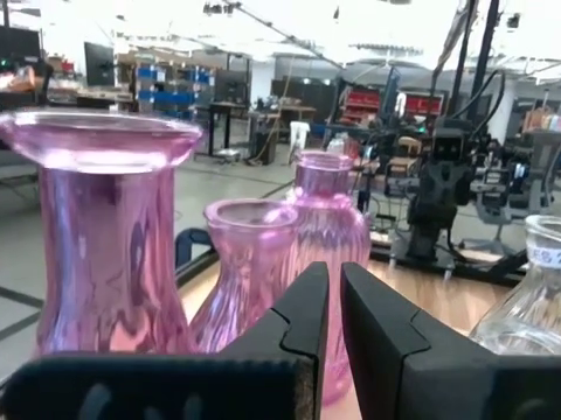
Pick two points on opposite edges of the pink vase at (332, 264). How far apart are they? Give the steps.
Physical size ≈ 13.1 cm
Endpoints: (321, 152), (346, 391)
Size in pixels = √((346 − 321)² + (391 − 152)²) = 240 px
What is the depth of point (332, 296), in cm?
18.7
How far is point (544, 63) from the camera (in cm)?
475.8
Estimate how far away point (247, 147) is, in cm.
620.6
